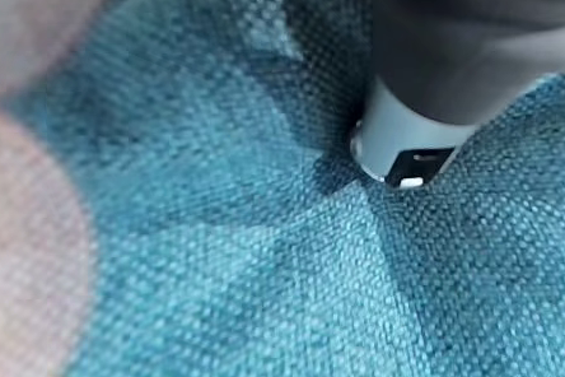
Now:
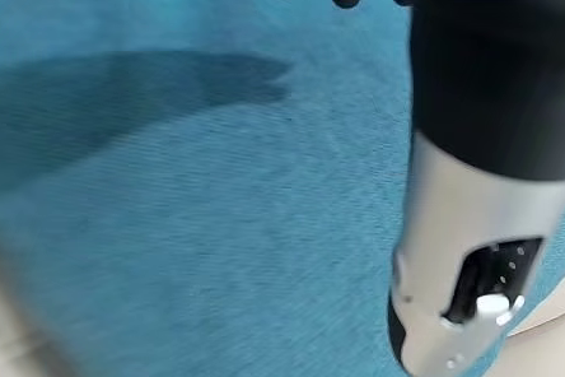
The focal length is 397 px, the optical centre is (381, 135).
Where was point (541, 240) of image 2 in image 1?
on the gripper
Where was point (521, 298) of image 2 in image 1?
on the gripper
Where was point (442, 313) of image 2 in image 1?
on the gripper
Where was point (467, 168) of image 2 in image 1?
on the gripper
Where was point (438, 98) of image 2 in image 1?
on the gripper
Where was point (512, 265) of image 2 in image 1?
on the gripper
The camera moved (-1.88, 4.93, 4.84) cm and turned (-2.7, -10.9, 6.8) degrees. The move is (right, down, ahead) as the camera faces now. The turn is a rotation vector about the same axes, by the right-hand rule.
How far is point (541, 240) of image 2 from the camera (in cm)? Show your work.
In image 1: it moves with the camera, so can't triangulate
Depth ≈ 7.7 cm
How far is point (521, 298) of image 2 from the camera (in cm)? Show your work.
In image 1: it moves with the camera, so can't triangulate
Depth ≈ 8.8 cm
